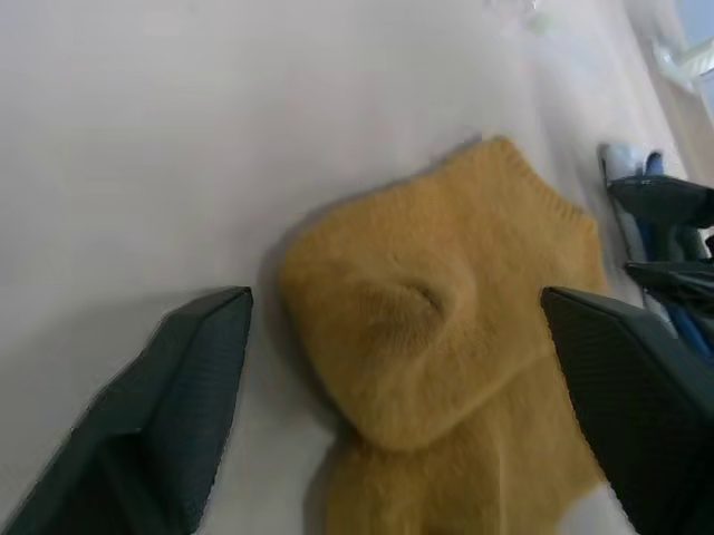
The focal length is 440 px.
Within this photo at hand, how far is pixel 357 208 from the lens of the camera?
4.99 inches

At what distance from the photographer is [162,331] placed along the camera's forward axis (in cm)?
7.0

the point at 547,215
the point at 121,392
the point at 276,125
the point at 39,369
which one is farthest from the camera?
the point at 547,215

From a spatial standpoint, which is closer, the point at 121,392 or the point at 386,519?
the point at 121,392

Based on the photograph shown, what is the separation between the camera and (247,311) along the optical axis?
0.09 m

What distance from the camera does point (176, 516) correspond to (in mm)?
64

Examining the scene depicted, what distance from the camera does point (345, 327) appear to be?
0.334ft

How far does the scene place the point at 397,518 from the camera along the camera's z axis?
0.317ft

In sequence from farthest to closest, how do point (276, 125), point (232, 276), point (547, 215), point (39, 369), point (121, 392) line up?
point (547, 215)
point (276, 125)
point (232, 276)
point (39, 369)
point (121, 392)

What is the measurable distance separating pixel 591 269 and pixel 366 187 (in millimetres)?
131

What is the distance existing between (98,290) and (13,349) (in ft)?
0.06

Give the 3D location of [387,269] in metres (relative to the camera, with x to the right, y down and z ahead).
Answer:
(0.007, -0.001, 0.117)

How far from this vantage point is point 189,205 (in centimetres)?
10.6

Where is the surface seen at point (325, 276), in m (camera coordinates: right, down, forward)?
(-0.009, 0.001, 0.107)

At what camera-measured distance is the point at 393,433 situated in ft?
0.33

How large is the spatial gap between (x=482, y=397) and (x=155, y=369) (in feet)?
0.28

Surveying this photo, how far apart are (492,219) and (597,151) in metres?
0.19

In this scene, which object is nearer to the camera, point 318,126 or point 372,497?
point 372,497

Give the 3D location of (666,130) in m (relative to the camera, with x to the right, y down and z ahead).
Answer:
(0.319, -0.150, 0.452)

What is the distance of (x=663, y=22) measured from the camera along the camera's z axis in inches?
22.81

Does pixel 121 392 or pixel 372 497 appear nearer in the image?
pixel 121 392

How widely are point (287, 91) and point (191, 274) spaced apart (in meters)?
0.07

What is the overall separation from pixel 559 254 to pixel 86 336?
17.6 cm
